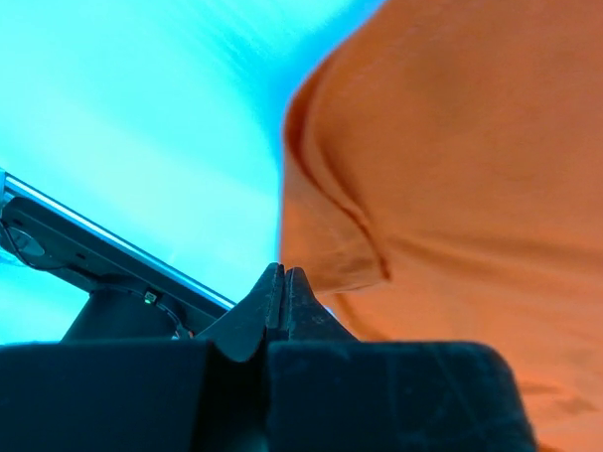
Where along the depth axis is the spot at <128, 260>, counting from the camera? 253 mm
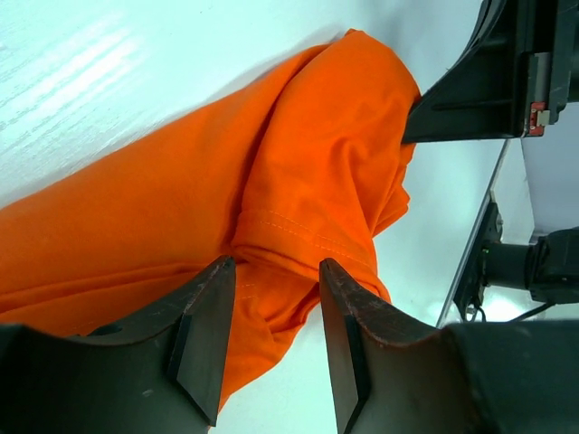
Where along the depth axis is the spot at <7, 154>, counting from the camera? 125 mm
